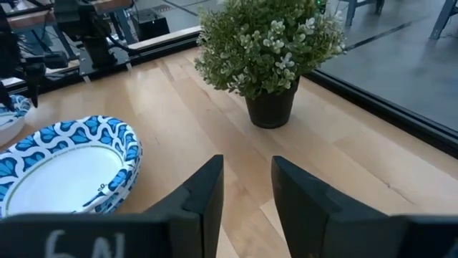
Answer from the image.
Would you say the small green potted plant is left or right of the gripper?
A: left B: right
B: right

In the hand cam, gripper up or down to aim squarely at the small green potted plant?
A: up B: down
A: up

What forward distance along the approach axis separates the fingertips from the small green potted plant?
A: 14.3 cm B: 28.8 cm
A: 14.3 cm

